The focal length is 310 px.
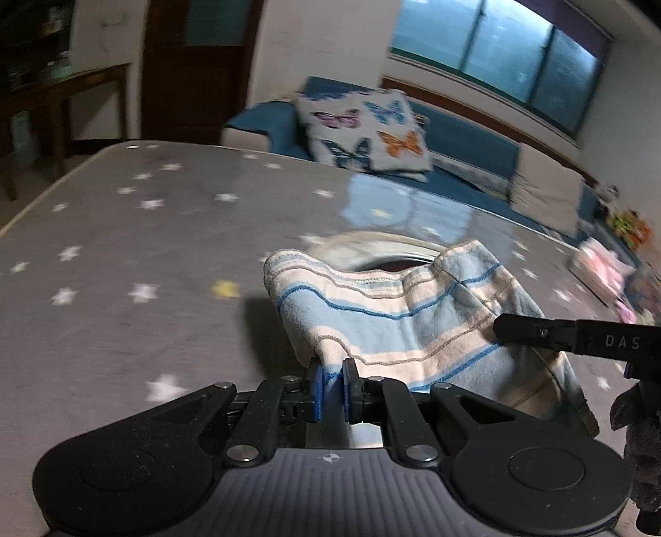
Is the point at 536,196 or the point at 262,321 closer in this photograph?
the point at 262,321

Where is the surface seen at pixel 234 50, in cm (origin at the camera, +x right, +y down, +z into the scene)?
(-65.2, -160.8, 150.2)

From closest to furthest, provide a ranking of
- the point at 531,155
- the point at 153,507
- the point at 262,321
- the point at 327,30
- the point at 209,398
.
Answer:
1. the point at 153,507
2. the point at 209,398
3. the point at 262,321
4. the point at 327,30
5. the point at 531,155

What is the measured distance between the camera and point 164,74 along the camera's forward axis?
1566 millimetres

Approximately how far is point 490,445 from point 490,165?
203.1 cm

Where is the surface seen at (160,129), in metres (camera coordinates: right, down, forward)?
(-1.322, -1.241, 1.856)

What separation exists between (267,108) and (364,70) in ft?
2.45

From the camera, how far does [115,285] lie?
0.759 feet

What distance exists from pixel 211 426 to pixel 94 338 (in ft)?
0.65

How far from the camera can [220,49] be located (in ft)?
4.92

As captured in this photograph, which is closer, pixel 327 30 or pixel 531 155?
pixel 327 30

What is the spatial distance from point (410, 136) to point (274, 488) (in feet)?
5.25

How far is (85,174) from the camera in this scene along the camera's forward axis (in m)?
0.36

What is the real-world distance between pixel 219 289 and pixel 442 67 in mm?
2625

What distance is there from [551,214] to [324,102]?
5.086 ft

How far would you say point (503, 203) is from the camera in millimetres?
1658

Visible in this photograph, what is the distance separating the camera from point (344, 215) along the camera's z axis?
1.294 ft

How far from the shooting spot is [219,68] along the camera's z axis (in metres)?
1.59

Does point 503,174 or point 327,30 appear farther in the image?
point 503,174

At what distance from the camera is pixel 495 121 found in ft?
5.52

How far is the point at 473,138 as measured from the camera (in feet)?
5.11

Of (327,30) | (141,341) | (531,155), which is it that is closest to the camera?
(141,341)

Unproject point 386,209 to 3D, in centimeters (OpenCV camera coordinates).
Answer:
(7.9, -12.0, 43.5)
